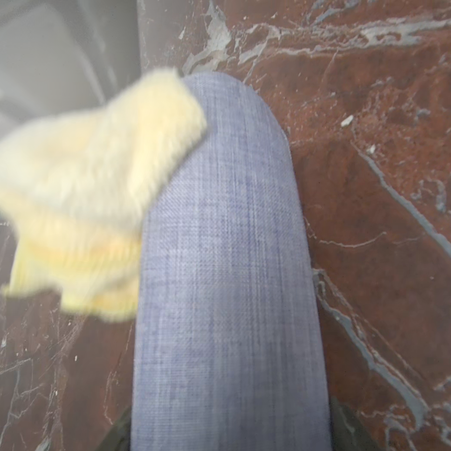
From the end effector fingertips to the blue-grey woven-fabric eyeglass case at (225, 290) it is 4.5 cm.
